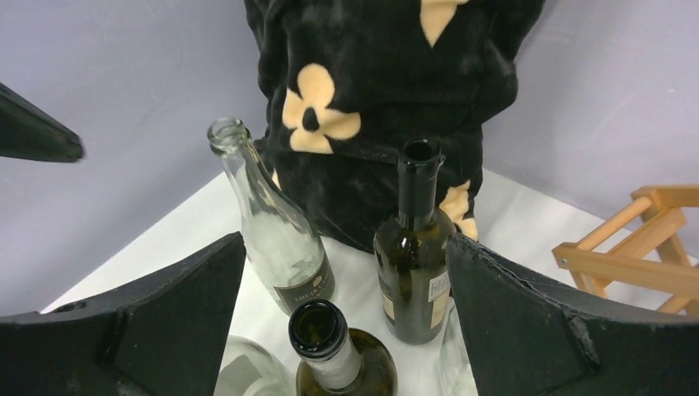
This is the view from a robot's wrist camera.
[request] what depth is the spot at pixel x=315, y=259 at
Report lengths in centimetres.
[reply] Roughly 38.9 cm from the viewpoint.
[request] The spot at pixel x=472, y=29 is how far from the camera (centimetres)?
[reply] I'd say 31.6 cm.
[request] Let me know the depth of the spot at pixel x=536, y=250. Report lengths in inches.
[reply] Maybe 19.5 in.
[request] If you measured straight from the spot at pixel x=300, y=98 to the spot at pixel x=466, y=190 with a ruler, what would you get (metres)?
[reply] About 0.237 m.
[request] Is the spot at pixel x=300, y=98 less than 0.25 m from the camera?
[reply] No
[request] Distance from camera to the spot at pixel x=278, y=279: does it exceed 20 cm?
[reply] Yes
